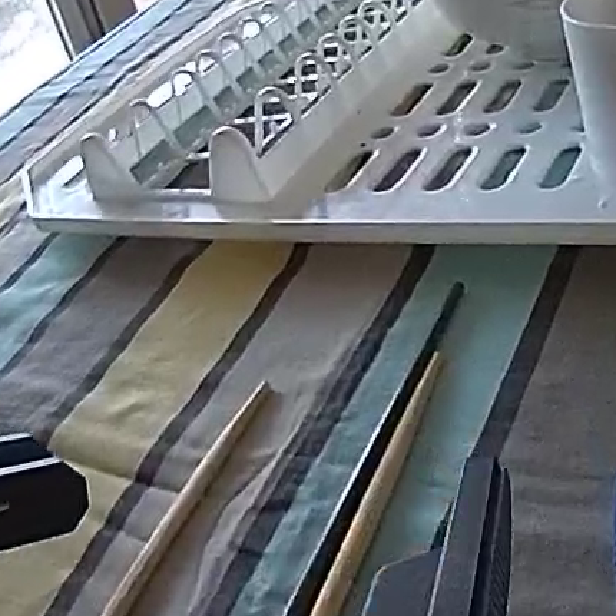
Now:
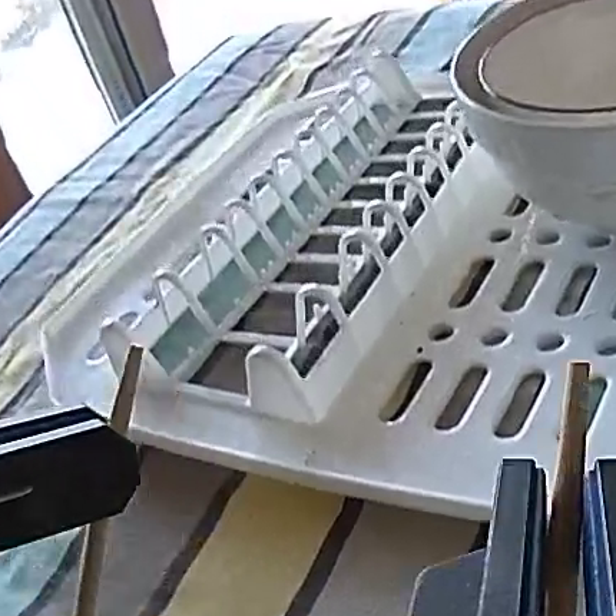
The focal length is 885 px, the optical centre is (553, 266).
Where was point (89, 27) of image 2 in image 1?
[64, 1]
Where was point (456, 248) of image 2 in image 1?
[399, 78]
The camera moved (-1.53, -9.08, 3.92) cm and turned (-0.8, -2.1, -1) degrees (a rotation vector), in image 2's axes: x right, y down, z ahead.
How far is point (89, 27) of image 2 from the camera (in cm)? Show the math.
In image 1: (64, 1)
Lens distortion: too large to triangulate
Depth ~ 114.6 cm
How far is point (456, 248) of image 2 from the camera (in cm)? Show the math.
In image 1: (399, 78)
Lens distortion: small
With the camera's turn undone = (399, 78) rotated by (0.8, 2.1, 1) degrees = (435, 64)
Parallax in y = 64 - 248 = -184 px
Pixels from centre = 64 - 266 = -202 px
Depth = (focal length * move down - pixels from centre * move ahead) / parallax = (885 * (-9.08) - (-202) * 3.92) / (-184) = (-8035.8 - (-791.84)) / (-184) = -7243.96 / (-184) = 39.4 cm
